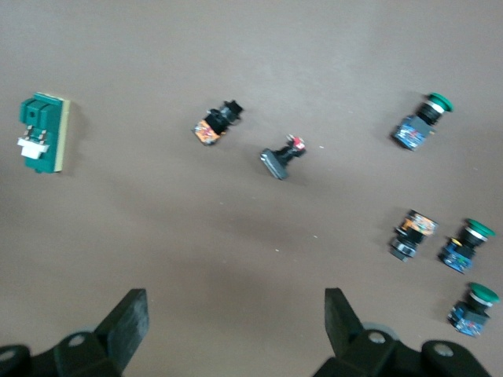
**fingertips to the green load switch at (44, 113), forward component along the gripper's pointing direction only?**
30.4 cm.

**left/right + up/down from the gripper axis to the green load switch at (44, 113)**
It's 29.7 cm left and 13.9 cm up.

